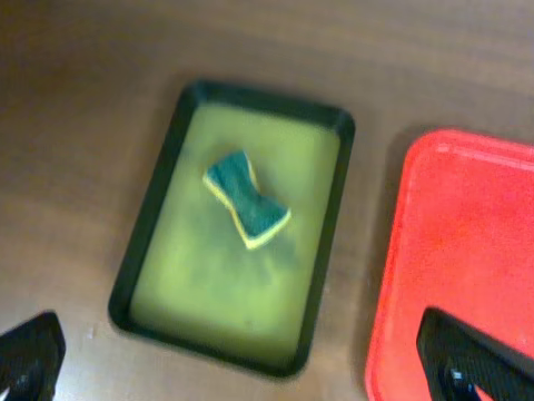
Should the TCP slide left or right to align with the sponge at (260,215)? right
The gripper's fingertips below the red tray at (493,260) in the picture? yes
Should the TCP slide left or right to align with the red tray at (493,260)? right
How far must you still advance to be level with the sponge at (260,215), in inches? 9.6 in
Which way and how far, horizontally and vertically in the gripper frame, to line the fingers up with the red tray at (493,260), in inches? right 9.9 in and down 5.5 in
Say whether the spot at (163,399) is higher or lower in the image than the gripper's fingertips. lower
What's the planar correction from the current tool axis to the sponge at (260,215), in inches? right 0.7 in and down 3.8 in
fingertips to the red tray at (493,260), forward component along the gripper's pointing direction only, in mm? 228 mm
